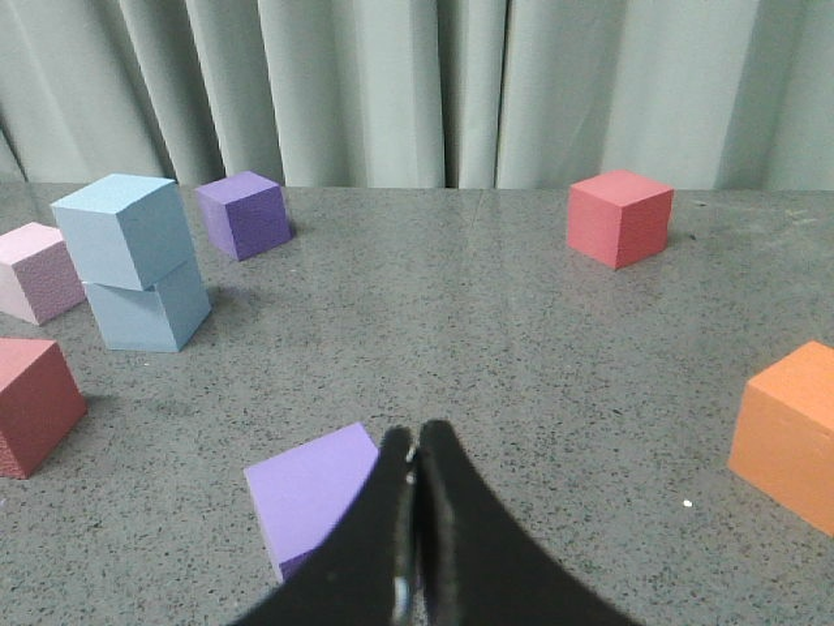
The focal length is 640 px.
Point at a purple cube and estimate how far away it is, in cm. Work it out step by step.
Pixel: (244, 214)
Endpoints: (205, 228), (283, 202)
Size in pixels = sqrt((283 - 205)^2 + (228 - 202)^2) = 82 px
Real size ≈ 8.3 cm
Depth = focal length * real size / size in pixels = 640 * 8.3 / 82 = 64.8 cm
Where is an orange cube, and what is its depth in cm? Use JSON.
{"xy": [783, 444], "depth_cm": 32.6}
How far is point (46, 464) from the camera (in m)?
0.403
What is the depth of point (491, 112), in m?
0.687
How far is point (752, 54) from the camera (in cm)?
61.4
